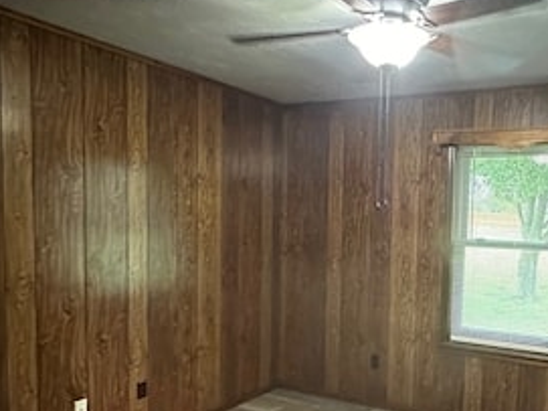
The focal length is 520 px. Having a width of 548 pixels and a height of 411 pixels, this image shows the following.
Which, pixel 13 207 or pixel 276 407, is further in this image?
pixel 276 407

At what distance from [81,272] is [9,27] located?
121cm

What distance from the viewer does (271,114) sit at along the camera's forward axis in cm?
429

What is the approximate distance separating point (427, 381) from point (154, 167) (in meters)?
2.31

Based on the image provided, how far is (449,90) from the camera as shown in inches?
135

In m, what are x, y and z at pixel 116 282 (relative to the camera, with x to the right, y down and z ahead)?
(-0.84, 0.47, 3.27)

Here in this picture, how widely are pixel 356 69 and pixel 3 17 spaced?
5.63 feet

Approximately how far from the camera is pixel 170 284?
11.7 ft

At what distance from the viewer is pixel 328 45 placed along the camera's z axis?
276 cm

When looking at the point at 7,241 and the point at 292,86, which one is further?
the point at 292,86

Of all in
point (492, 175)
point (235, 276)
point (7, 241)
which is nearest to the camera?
point (7, 241)

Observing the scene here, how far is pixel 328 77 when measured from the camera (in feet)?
11.3

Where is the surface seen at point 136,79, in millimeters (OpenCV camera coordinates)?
(-721, -692, 3387)

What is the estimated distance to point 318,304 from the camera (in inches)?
164

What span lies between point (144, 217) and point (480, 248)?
2.15 metres

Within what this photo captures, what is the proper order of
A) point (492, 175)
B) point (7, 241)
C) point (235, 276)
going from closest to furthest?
point (7, 241) < point (492, 175) < point (235, 276)

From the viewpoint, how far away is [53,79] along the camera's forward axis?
3.03 metres

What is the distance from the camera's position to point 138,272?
3.39 m

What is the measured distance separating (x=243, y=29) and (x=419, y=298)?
6.92 ft

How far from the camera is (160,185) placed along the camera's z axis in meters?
3.51

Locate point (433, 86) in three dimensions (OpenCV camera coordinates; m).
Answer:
(1.07, -0.78, 3.38)

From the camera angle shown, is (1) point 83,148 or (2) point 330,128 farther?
(2) point 330,128

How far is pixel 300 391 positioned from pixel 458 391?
4.45ft
